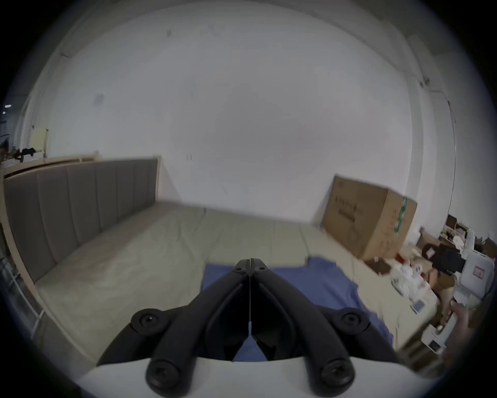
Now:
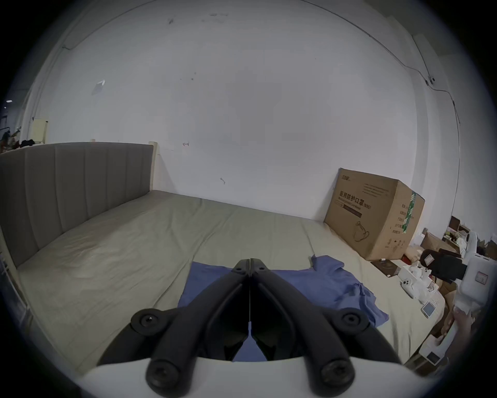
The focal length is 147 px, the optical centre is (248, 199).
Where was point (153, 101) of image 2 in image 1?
[155, 113]
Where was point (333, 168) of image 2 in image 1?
[329, 175]
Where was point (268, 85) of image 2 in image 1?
[266, 97]
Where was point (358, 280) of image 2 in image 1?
[350, 279]
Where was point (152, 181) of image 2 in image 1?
[157, 192]
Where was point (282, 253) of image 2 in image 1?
[281, 257]
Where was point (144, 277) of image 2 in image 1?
[164, 283]
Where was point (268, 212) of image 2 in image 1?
[268, 218]
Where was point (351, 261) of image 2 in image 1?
[345, 262]
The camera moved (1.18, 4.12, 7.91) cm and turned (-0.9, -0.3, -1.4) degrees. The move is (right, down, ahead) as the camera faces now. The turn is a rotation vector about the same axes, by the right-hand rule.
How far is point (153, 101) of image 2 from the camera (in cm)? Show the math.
Match in image 1: (155, 113)
Lens distortion: too large to triangulate
Estimated depth ~ 86.4 cm
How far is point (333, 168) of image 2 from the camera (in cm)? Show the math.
Match in image 1: (329, 175)
Lens distortion: too large to triangulate
Estimated depth ~ 108.6 cm
